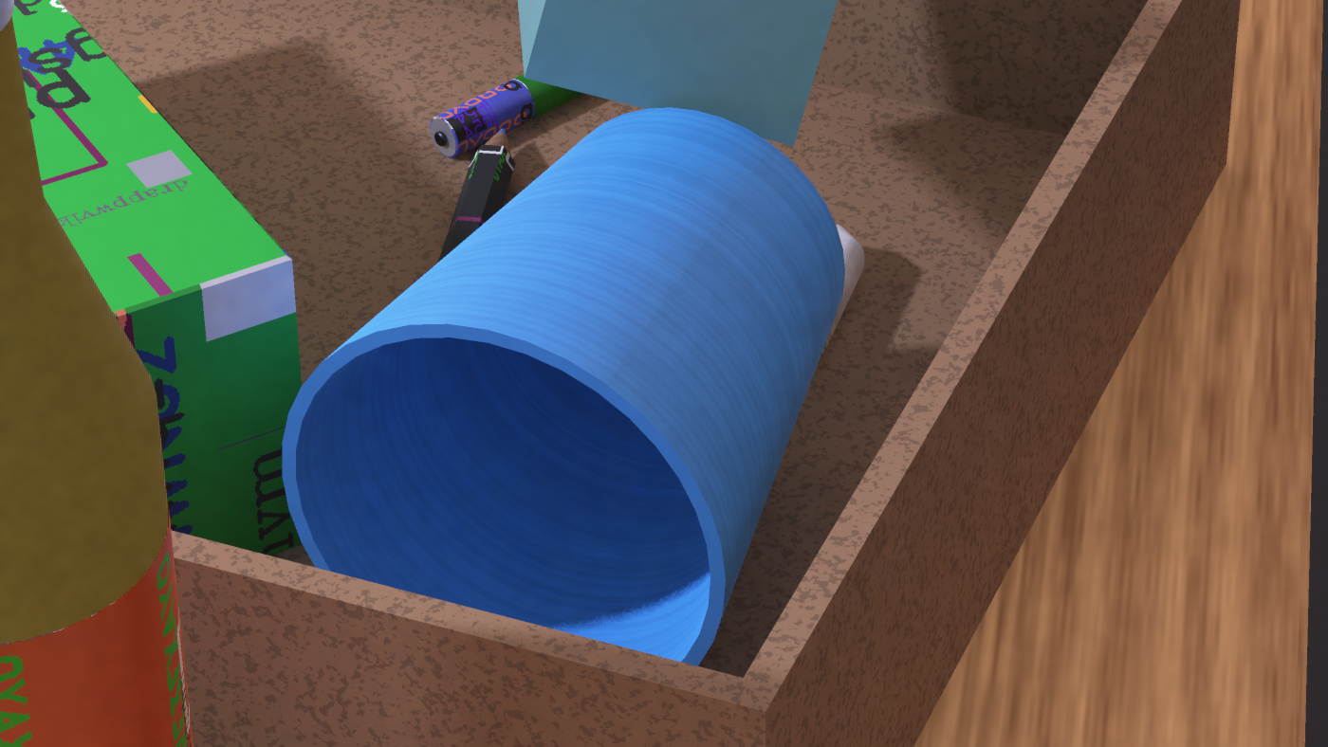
1. which one closer to camera, the battery located at [494, 114] or the surface at [627, 159]?
the surface at [627, 159]
2. which one closer to camera, the surface at [465, 59] or the cup located at [530, 457]?
the cup located at [530, 457]
3. The cup located at [530, 457] from the surface at [465, 59], distance (centimetres)? Roughly is fine.
about 18 centimeters
4. What's the distance to the surface at [836, 346] from the camera position (centimetres)? Roughly is fine.
about 90 centimeters
5. The surface at [282, 429] is how far from the camera (centimetres)? Roughly is fine.
about 83 centimeters
6. What's the camera depth reading for the surface at [912, 38] (centimetres)? Roughly is fine.
about 97 centimeters
7. Estimate the distance between the camera and the surface at [798, 473]. Give it in centimetres. Roughly is fine.
about 87 centimeters
8. Find the distance between the battery located at [494, 114] and the surface at [798, 473]. Give it in centimetres. Roughly is fine.
about 14 centimeters
